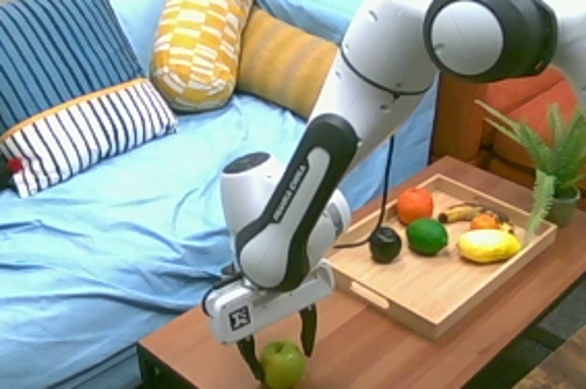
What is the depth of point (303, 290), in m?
1.214
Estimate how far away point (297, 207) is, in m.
0.961
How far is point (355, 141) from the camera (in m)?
0.909
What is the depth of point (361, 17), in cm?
89.0
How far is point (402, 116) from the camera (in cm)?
92.8
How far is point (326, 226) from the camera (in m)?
1.042
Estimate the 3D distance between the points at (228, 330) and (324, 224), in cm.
23.3
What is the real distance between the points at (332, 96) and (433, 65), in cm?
11.6
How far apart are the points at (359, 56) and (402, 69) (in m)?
0.050
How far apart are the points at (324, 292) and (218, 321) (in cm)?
17.7
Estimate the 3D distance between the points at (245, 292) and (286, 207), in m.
0.231
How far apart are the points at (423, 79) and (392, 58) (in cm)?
4.6
